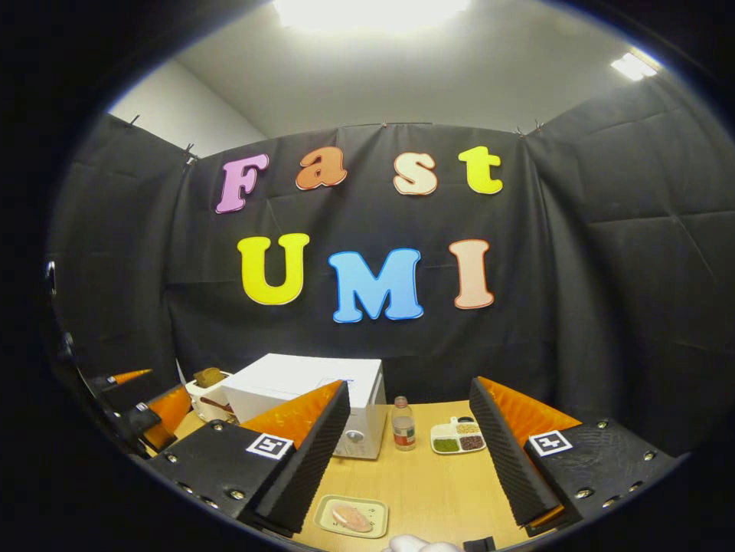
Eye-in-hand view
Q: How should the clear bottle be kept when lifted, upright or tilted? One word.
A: Upright
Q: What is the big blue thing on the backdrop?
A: A letter M
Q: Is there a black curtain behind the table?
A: Yes, there is.
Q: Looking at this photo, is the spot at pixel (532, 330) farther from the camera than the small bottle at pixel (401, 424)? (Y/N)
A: Y
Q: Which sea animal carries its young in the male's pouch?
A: The seahorse
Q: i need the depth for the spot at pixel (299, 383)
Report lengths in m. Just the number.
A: 0.561
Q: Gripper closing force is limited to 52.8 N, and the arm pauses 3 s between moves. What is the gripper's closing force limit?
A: The closing force limit is 52.8 N.
